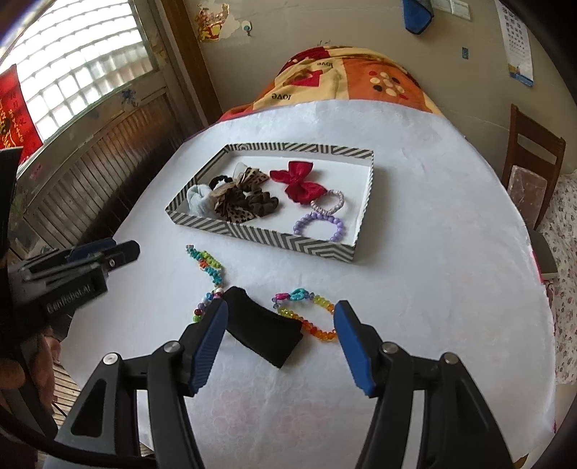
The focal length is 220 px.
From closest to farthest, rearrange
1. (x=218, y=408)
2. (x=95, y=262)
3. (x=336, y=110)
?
(x=95, y=262)
(x=218, y=408)
(x=336, y=110)

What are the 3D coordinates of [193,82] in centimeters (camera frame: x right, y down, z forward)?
(-34.1, -65.3, 65.2)

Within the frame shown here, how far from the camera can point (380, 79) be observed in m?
0.453

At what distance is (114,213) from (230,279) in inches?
19.27

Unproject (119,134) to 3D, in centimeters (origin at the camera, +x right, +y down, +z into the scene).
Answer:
(-47.1, -33.2, 46.6)

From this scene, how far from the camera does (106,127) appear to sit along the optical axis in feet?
1.335

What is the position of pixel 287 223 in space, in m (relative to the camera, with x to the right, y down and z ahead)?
(0.014, -0.033, 0.328)

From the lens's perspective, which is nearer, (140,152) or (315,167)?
(315,167)

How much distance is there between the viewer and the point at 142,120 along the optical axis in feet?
1.743

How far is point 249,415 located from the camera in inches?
7.13

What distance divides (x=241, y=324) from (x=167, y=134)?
74.8 centimetres

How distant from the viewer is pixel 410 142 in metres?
0.385

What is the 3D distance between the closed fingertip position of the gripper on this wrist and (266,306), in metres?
0.133

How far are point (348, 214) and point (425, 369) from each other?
0.277m

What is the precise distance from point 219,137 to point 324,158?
30.2 cm

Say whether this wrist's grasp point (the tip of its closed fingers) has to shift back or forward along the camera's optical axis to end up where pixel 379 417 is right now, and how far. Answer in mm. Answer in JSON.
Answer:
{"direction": "back", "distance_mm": 85}

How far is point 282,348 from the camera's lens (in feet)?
0.674

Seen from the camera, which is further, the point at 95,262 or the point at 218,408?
the point at 218,408

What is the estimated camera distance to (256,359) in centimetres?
21.9

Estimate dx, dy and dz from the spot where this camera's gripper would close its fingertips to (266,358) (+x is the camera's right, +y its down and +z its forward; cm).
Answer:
(-1.4, 7.7, 7.3)

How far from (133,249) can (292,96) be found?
56.0 centimetres

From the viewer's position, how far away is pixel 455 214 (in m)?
0.275

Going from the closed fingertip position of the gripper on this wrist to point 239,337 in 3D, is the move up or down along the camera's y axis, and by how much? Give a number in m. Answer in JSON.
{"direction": "down", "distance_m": 0.059}

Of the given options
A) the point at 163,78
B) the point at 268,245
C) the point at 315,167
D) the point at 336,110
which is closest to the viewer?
the point at 268,245

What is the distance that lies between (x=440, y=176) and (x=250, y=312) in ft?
1.369

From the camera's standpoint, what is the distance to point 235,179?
1.240 feet

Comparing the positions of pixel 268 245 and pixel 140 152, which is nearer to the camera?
pixel 268 245
